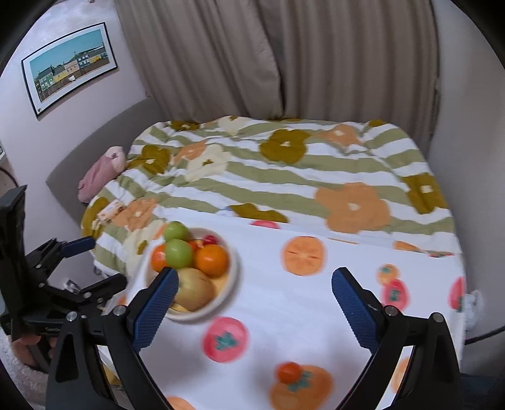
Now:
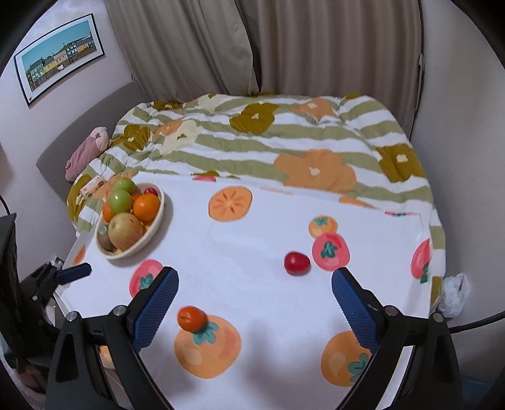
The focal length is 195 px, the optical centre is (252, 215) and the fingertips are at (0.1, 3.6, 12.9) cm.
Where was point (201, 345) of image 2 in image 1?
[297, 391]
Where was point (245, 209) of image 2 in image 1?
[322, 261]
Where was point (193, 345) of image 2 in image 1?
[290, 393]
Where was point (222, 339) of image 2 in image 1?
[316, 383]
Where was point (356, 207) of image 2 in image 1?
[408, 252]
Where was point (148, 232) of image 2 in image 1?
[223, 291]
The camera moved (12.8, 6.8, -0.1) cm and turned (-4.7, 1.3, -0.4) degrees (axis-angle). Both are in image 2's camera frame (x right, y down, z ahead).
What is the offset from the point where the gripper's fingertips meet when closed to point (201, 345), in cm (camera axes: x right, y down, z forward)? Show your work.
In image 1: (297, 391)
Lens distortion: too large to triangulate
Depth ≈ 21.3 cm
Right of the camera ≈ -6.9 cm
Down from the camera ≈ 17.5 cm
From the fingertips = (right, down, depth) - fingertips = (-6.9, 17.5, 21.3) - (0.1, 3.6, 12.9) = (-7.0, 13.9, 8.4) cm
Would closing now pinch that exact spot? no
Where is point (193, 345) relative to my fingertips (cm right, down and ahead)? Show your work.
In image 1: (290, 393)
Lens distortion: too large to triangulate
Depth ≈ 21.3 cm
Right of the camera ≈ -8.1 cm
Down from the camera ≈ 17.7 cm
From the fingertips = (right, down, depth) - fingertips = (-8.1, 17.7, 21.3) - (0.1, 3.6, 12.9) = (-8.2, 14.1, 8.4) cm
Would closing now pinch that exact spot? no
